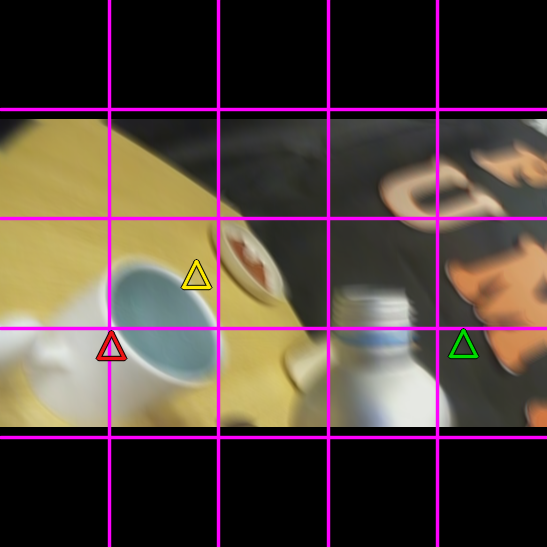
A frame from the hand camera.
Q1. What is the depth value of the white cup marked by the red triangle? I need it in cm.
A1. 10.5 cm

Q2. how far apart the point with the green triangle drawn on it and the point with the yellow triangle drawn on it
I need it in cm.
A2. 57.5 cm

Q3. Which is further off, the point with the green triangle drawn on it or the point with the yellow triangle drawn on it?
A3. the point with the green triangle drawn on it

